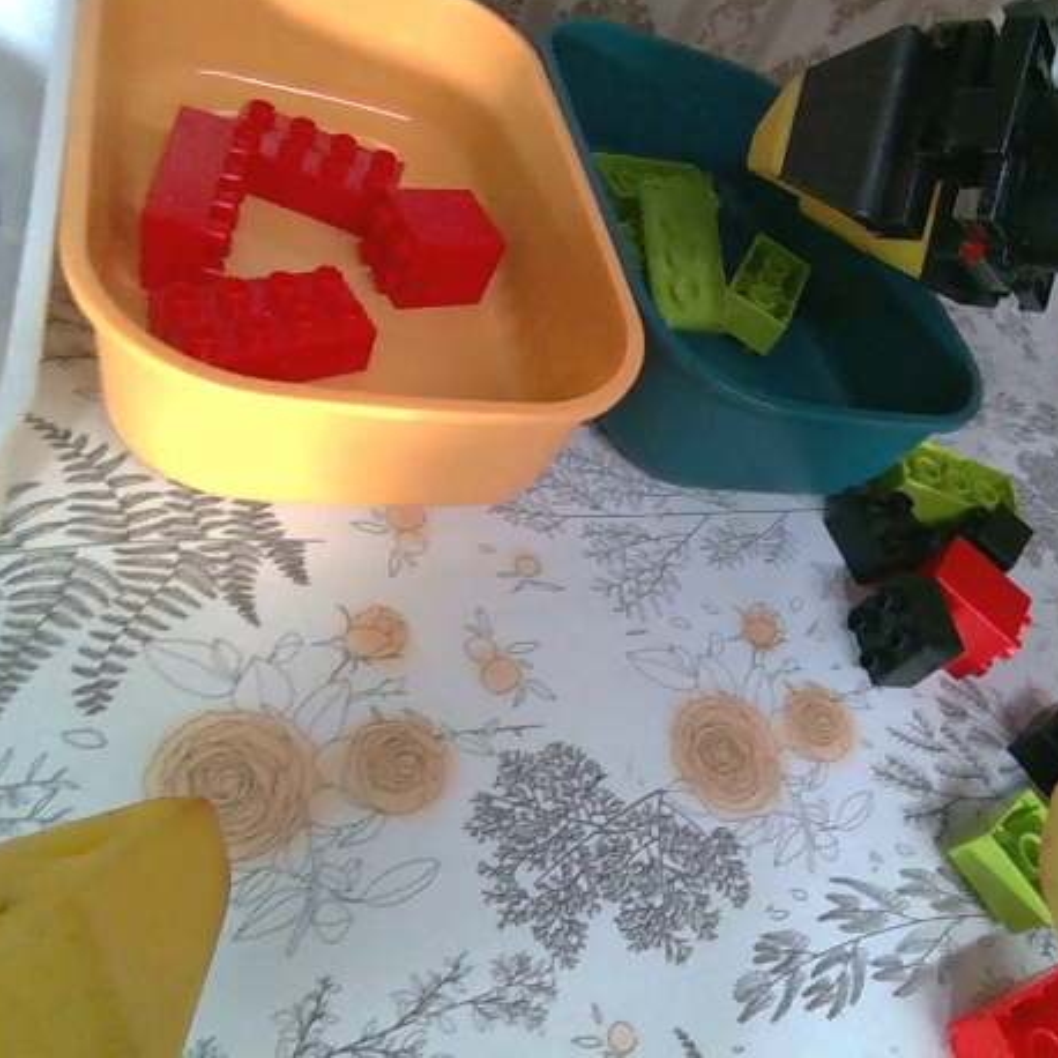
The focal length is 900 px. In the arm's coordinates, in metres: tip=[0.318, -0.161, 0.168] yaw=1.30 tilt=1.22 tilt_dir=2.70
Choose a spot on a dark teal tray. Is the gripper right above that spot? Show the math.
Dark teal tray: pixel (761, 428)
Spot straight below the gripper: below the picture
Error right in the picture ≈ 0.094 m
Error up in the picture ≈ 0.192 m
Picture right, in the arm's axes = (cos(yaw), sin(yaw)) = (cos(1.30), sin(1.30)) = (0.267, 0.964)
Picture up, in the arm's axes = (-sin(yaw), cos(yaw)) = (-0.964, 0.267)
Move = error right × picture right + error up × picture up = 0.094 × (0.267, 0.964) + 0.192 × (-0.964, 0.267) = (-0.160, 0.142) m
Goal = tip + move = (0.318, -0.161) + (-0.160, 0.142) = (0.158, -0.019) m
Length of the move = √((-0.160)² + 0.142²) = 0.214 m
Lined up (within 0.02 m)? 0.214 ≥ 0.02, so no
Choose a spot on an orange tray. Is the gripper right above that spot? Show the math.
Orange tray: pixel (377, 437)
Spot straight below the gripper: below the picture
Error right in the picture ≈ -0.030 m
Error up in the picture ≈ 0.139 m
Picture right, in the arm's axes = (cos(yaw), sin(yaw)) = (cos(1.30), sin(1.30)) = (0.267, 0.964)
Picture up, in the arm's axes = (-sin(yaw), cos(yaw)) = (-0.964, 0.267)
Move = error right × picture right + error up × picture up = -0.030 × (0.267, 0.964) + 0.139 × (-0.964, 0.267) = (-0.142, 0.008) m
Goal = tip + move = (0.318, -0.161) + (-0.142, 0.008) = (0.176, -0.153) m
Length of the move = √((-0.142)² + 0.008²) = 0.142 m
Lined up (within 0.02 m)? 0.142 ≥ 0.02, so no
